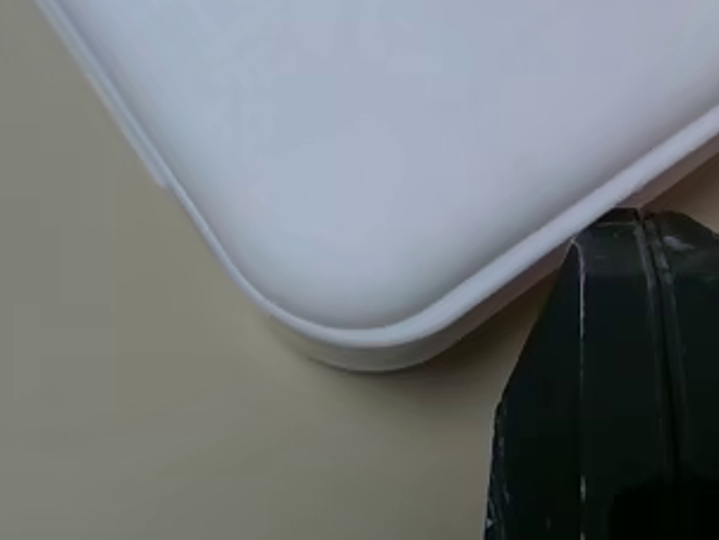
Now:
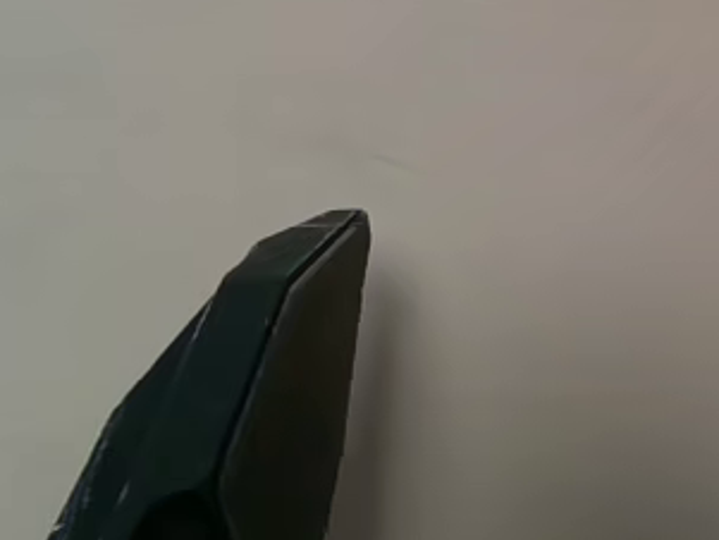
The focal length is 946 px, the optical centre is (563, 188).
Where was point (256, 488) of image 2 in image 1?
on the gripper
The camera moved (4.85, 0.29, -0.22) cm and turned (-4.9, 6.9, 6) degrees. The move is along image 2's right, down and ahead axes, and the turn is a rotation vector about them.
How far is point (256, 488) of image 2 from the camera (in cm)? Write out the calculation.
Match in image 1: it moves with the camera, so can't triangulate
Depth ≈ 8.2 cm
